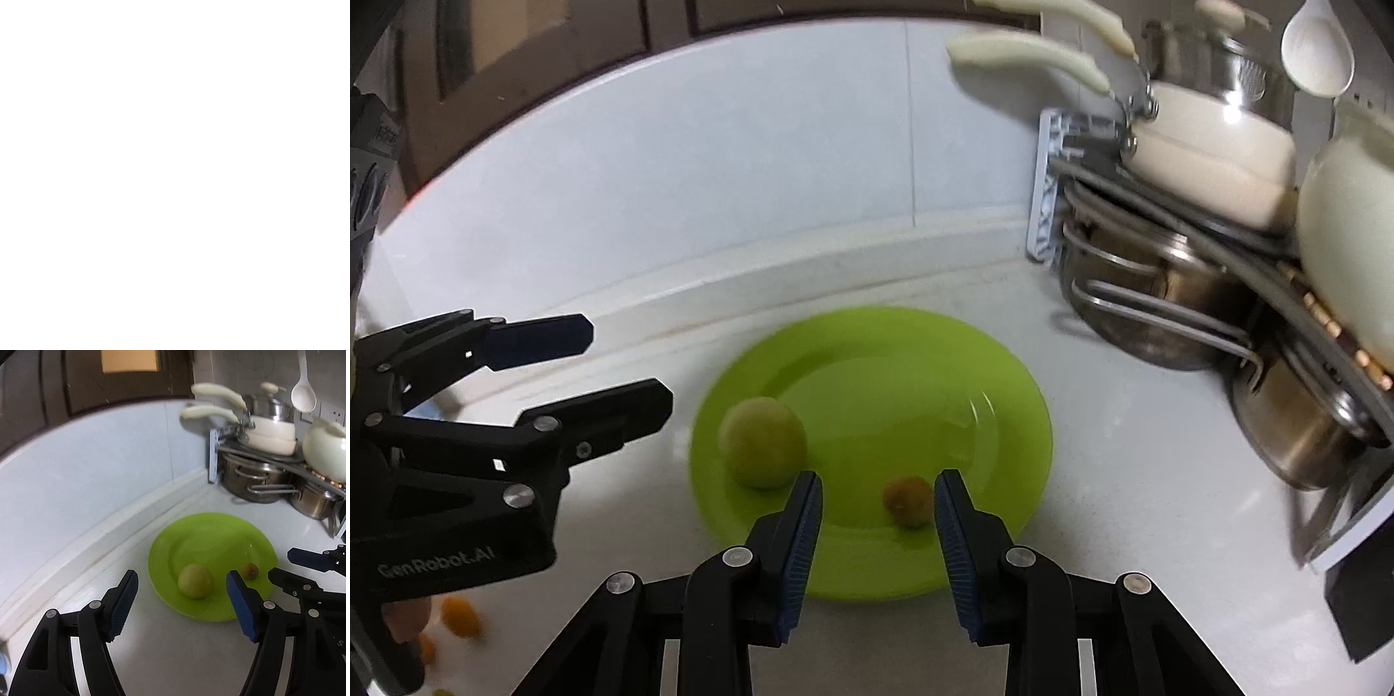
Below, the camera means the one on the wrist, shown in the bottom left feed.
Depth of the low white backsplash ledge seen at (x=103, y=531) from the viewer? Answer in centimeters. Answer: around 28.5 cm
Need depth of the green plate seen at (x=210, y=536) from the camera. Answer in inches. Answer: around 12.5 in
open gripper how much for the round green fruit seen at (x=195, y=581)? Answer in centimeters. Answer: around 4.8 cm
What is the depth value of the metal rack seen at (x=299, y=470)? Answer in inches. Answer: around 10.7 in
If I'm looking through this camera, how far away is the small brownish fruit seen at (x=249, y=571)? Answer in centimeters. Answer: around 23.0 cm
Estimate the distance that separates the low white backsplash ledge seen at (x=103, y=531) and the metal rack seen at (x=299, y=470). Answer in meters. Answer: around 0.427 m
